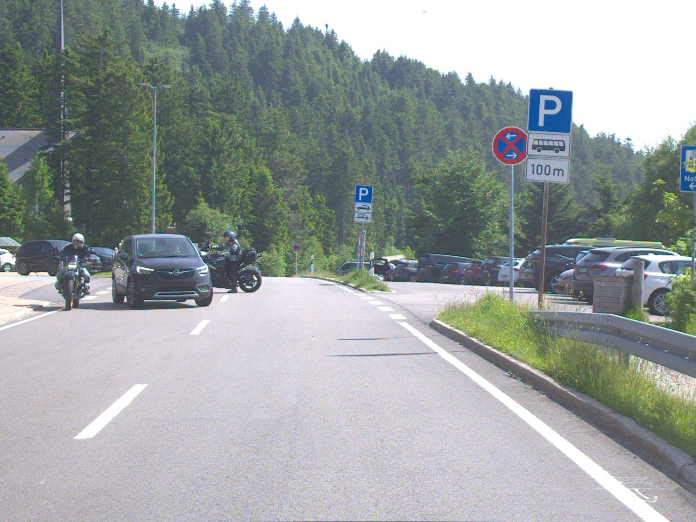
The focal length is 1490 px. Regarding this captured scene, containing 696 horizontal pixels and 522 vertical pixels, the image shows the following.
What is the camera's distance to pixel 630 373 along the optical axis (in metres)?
12.9

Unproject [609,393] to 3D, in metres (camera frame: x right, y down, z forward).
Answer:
(2.24, 1.12, 12.75)

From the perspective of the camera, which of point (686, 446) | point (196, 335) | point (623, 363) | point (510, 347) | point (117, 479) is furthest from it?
point (196, 335)

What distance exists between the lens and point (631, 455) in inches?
410

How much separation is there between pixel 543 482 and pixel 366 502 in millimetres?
1420

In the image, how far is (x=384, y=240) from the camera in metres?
44.9

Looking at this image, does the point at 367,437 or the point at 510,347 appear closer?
the point at 367,437

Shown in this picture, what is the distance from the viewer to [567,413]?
1290cm

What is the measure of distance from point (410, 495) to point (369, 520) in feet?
3.13

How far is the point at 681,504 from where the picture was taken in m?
8.65

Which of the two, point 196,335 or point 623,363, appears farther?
point 196,335

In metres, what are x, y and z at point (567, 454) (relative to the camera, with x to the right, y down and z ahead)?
(1.55, 1.35, 10.49)

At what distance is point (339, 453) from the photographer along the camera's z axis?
1044 centimetres

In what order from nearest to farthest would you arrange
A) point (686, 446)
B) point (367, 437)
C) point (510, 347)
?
point (686, 446) < point (367, 437) < point (510, 347)

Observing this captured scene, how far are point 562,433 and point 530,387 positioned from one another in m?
3.41

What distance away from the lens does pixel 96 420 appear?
1222 centimetres

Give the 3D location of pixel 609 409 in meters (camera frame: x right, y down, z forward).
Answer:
(2.15, 1.21, 12.21)

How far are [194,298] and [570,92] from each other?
13695 mm

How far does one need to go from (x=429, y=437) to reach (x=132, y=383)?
16.6 feet

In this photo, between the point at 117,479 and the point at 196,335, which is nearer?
the point at 117,479

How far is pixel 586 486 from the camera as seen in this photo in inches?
360

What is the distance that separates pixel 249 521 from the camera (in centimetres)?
790

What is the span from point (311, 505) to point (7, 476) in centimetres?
214
